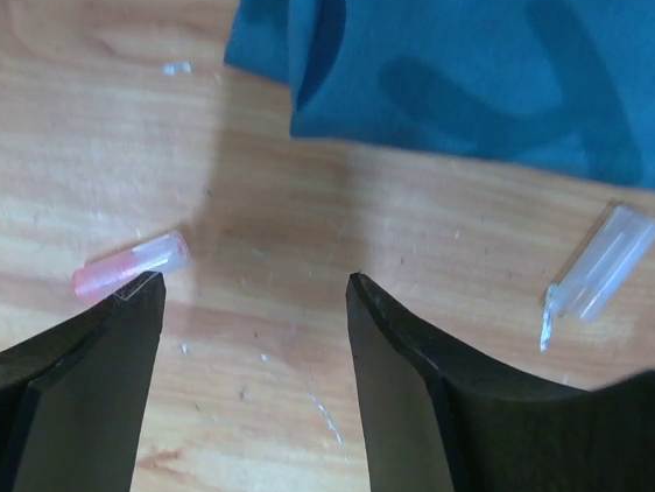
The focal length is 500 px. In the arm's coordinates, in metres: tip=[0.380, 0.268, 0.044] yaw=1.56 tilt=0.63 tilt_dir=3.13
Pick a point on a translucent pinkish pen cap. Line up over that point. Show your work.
Translucent pinkish pen cap: pixel (161, 254)
Going straight down, the gripper lands at: (258, 261)
Gap right in the picture ≈ -0.034 m
Gap up in the picture ≈ 0.003 m
Picture right, in the arm's axes = (cos(yaw), sin(yaw)) = (cos(1.56), sin(1.56)) = (0.011, 1.000)
Picture up, in the arm's axes = (-sin(yaw), cos(yaw)) = (-1.000, 0.011)
Move = gap right × picture right + gap up × picture up = -0.034 × (0.011, 1.000) + 0.003 × (-1.000, 0.011) = (-0.003, -0.034) m
Target = tip + move = (0.380, 0.268) + (-0.003, -0.034) = (0.377, 0.234) m
Length of the move = √((-0.003)² + (-0.034)²) = 0.034 m
Lined up to begin with (within 0.02 m)? 0.034 ≥ 0.02, so no
